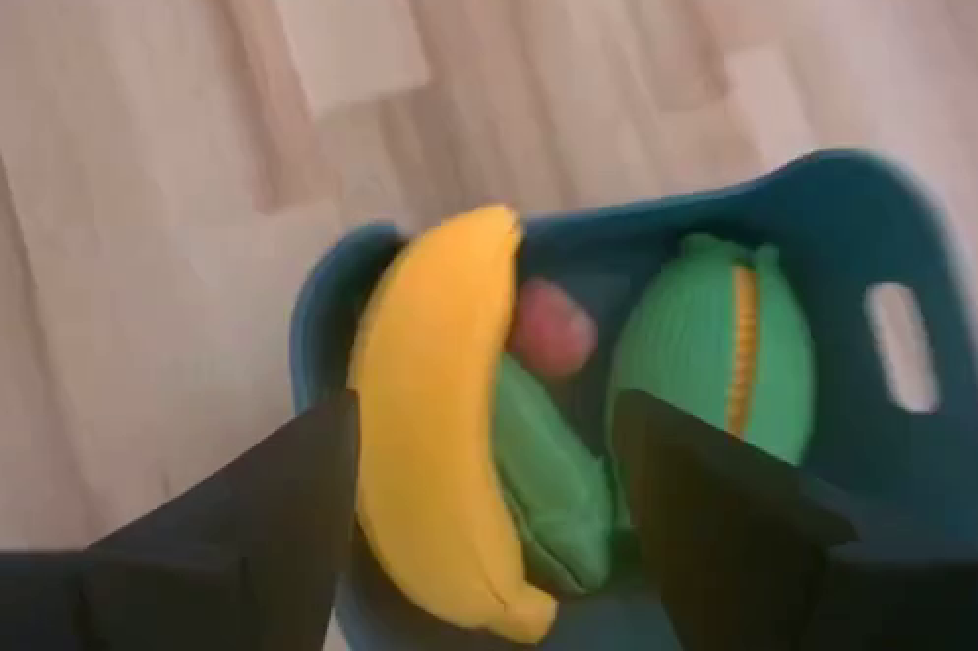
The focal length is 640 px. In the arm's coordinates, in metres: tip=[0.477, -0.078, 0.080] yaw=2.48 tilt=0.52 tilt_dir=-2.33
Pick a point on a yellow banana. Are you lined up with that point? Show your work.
Yellow banana: at (433, 414)
Spot straight below the gripper: (480, 408)
Offset right in the picture ≈ -0.009 m
Offset up in the picture ≈ -0.001 m
Picture right, in the arm's axes = (cos(yaw), sin(yaw)) = (cos(2.48), sin(2.48)) = (-0.789, 0.614)
Picture up, in the arm's axes = (-sin(yaw), cos(yaw)) = (-0.614, -0.789)
Move = offset right × picture right + offset up × picture up = -0.009 × (-0.789, 0.614) + (-0.001) × (-0.614, -0.789) = (0.008, -0.005) m
New position = tip + move = (0.477, -0.078) + (0.008, -0.005) = (0.485, -0.083) m
Distance to move = √(0.008² + (-0.005)²) = 0.009 m
Lined up (within 0.02 m)? 0.009 < 0.02, so yes
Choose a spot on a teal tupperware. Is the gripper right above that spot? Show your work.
Teal tupperware: at (884, 201)
Spot straight below the gripper: (480, 408)
Offset right in the picture ≈ 0.110 m
Offset up in the picture ≈ 0.053 m
Picture right, in the arm's axes = (cos(yaw), sin(yaw)) = (cos(2.48), sin(2.48)) = (-0.789, 0.614)
Picture up, in the arm's axes = (-sin(yaw), cos(yaw)) = (-0.614, -0.789)
Move = offset right × picture right + offset up × picture up = 0.110 × (-0.789, 0.614) + 0.053 × (-0.614, -0.789) = (-0.119, 0.026) m
New position = tip + move = (0.477, -0.078) + (-0.119, 0.026) = (0.358, -0.052) m
Distance to move = √((-0.119)² + 0.026²) = 0.122 m
Lined up (within 0.02 m)? 0.122 ≥ 0.02, so no
